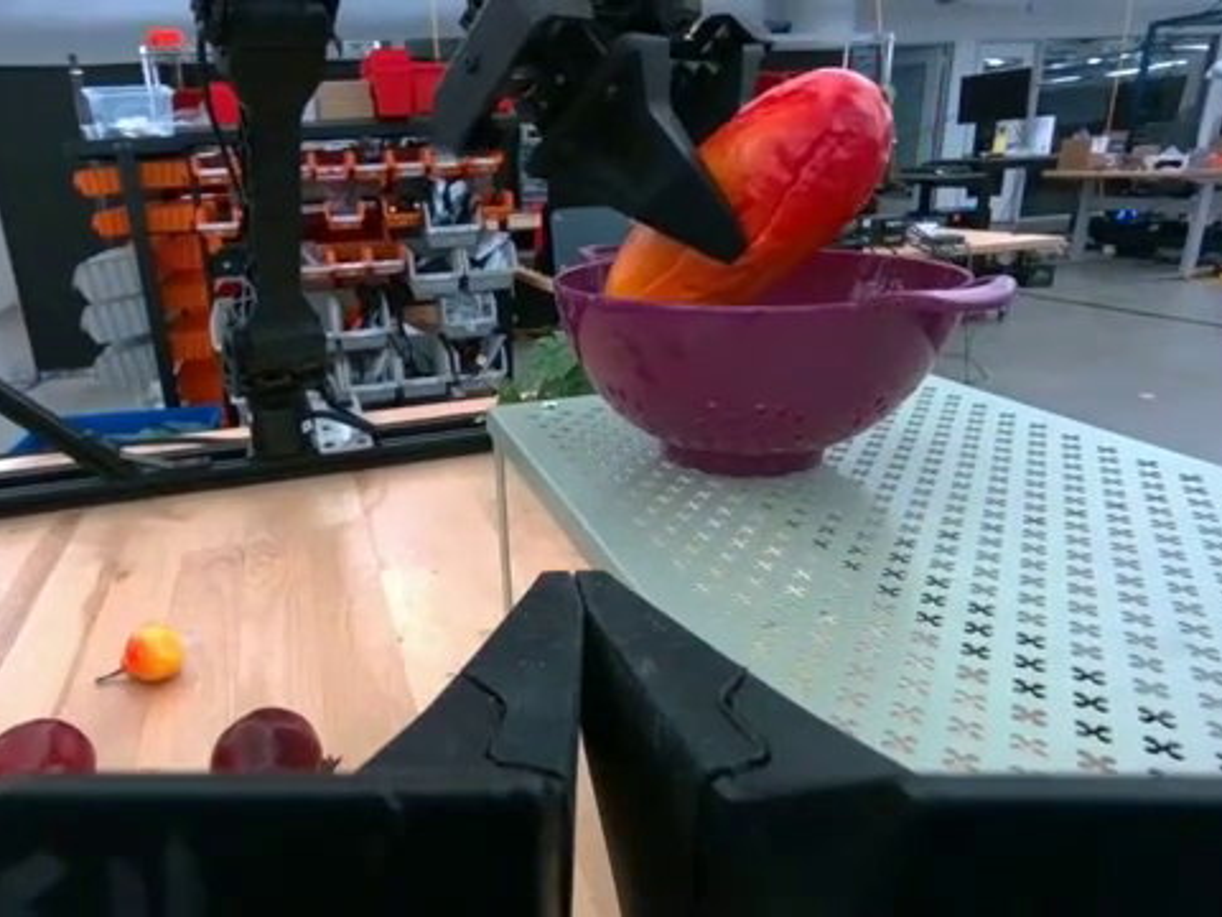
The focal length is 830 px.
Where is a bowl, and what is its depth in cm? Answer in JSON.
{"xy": [767, 360], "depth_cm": 25.5}
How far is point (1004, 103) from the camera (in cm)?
472.0
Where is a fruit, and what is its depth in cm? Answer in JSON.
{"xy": [767, 164], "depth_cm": 27.4}
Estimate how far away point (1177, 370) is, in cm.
339.9
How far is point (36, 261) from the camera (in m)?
3.776
